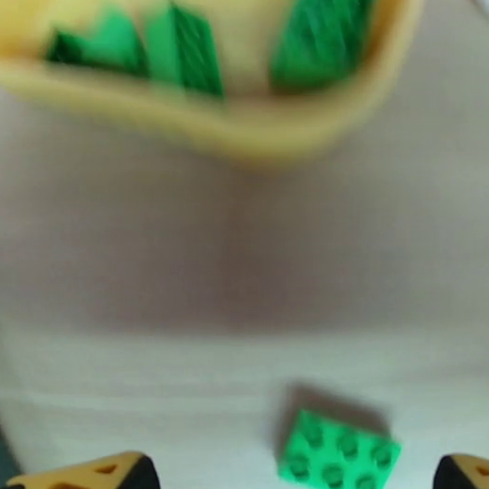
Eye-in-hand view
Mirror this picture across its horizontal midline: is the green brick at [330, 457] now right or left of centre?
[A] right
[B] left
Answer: A
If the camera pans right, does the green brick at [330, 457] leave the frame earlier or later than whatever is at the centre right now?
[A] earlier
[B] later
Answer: B
